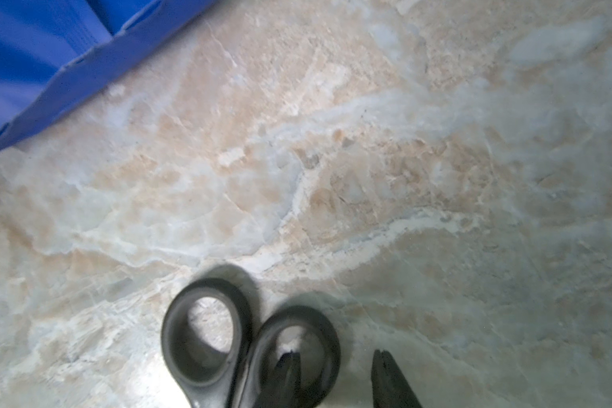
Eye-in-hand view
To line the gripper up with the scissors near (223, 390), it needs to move 4 cm to the left.
